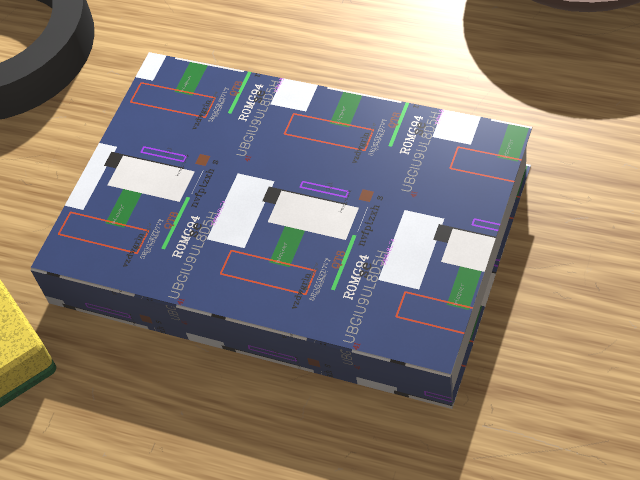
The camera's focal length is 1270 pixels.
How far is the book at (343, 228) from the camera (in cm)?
60.8
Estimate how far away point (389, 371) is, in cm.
54.4
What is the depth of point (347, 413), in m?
0.557
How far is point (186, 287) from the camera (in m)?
0.568
